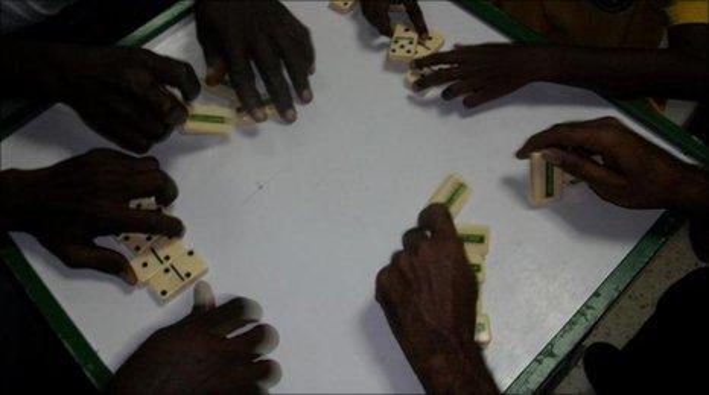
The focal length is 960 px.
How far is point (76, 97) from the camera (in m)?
0.907
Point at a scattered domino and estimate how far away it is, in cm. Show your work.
Location: (177, 275)
Endpoints: (154, 292), (201, 259)
Apparent span = √((201 - 154)² + (292 - 259)²) = 57 px
Real span ≈ 5.0 cm
Distance = focal length · real span / apparent span = 960 · 5.0 / 57 = 84.2 cm
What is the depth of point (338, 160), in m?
0.889
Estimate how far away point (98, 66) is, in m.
0.909
